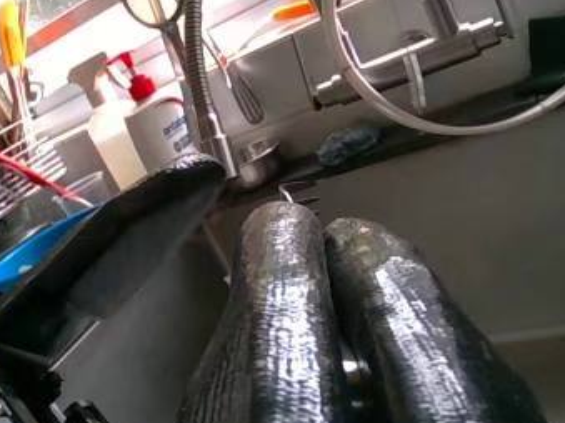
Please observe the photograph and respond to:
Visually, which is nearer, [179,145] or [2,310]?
[2,310]

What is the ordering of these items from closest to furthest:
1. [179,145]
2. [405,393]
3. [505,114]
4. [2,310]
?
[405,393] → [2,310] → [505,114] → [179,145]

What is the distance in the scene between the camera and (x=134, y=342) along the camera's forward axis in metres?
0.619

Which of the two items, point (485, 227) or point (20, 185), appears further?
point (20, 185)

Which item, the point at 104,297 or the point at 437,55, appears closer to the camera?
the point at 104,297

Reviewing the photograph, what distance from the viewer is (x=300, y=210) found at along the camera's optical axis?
93mm

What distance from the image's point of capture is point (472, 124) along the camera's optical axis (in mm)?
575

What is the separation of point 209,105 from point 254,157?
0.214 m

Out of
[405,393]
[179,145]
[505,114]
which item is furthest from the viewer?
[179,145]

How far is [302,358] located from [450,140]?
0.556 meters

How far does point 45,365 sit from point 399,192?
49.4 cm

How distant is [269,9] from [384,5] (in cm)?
16.0

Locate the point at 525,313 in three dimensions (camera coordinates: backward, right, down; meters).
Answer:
(-0.637, 0.228, 0.096)

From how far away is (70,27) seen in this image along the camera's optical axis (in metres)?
0.776

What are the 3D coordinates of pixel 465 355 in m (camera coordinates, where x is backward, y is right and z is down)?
(-0.065, 0.018, 0.014)

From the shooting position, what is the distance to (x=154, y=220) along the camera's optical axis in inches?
6.81

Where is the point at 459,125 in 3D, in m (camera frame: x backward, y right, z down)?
(-0.579, 0.151, -0.074)

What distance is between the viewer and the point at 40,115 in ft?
2.739

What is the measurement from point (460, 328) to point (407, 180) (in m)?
0.567

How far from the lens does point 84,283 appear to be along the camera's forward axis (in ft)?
0.551

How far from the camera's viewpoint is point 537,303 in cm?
62.9

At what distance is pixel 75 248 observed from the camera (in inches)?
6.51

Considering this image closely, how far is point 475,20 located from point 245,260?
1.777ft
